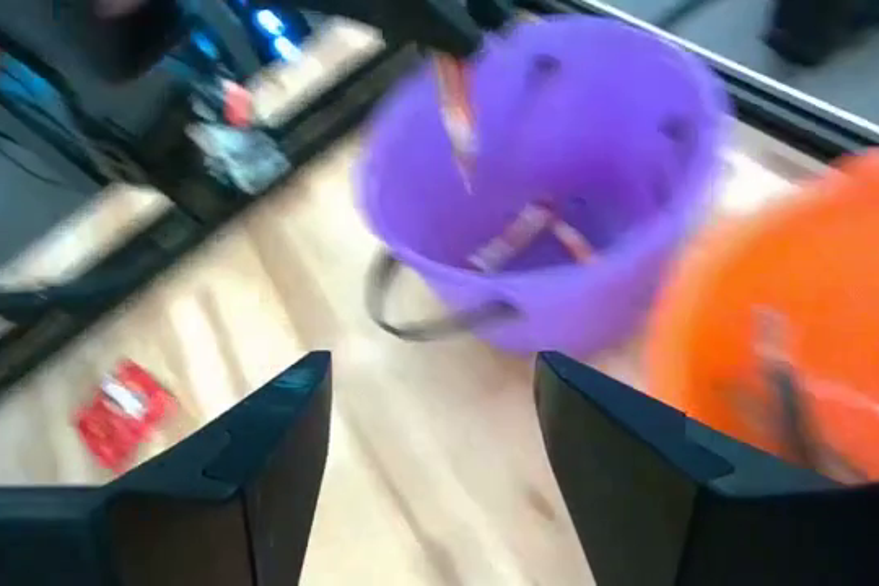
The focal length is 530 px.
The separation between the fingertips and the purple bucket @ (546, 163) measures 29.8 cm.
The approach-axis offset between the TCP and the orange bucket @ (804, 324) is 12.6 cm.
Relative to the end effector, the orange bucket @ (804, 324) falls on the right.
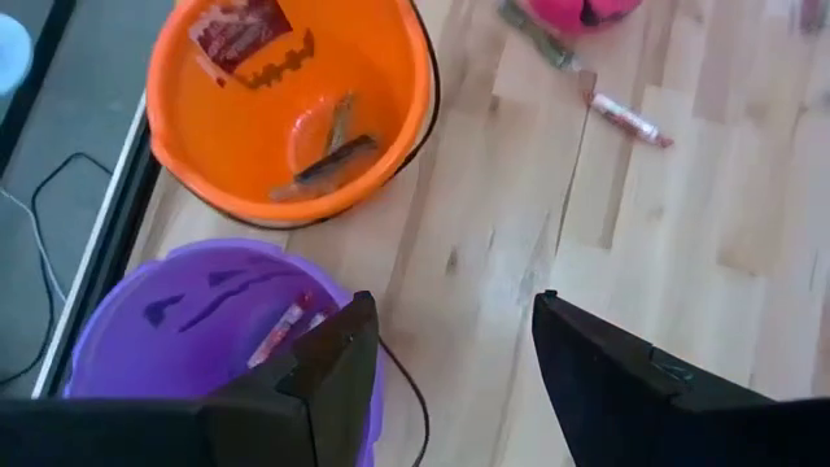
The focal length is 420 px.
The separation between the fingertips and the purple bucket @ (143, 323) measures 23.9 cm.
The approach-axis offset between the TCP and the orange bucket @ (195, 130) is 17.6 cm.
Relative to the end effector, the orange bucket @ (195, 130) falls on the left.
